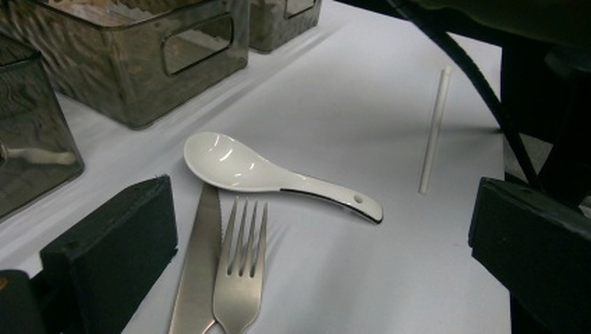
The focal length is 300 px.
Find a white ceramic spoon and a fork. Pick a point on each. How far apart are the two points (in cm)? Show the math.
White ceramic spoon: at (225, 163), depth ≈ 20.5 cm
Fork: at (239, 281), depth ≈ 15.6 cm
Difference across the image ≈ 6.4 cm
Depth difference = 20.5 − 15.6 = 4.9 cm
Total distance = √(difference across the image² + depth difference²) = √(6.4² + 4.9²) = 8.1 cm
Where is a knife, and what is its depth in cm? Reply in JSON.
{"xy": [194, 319], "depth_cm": 14.0}
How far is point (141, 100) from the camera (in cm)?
21.7
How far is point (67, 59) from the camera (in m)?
0.212
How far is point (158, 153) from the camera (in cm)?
21.5
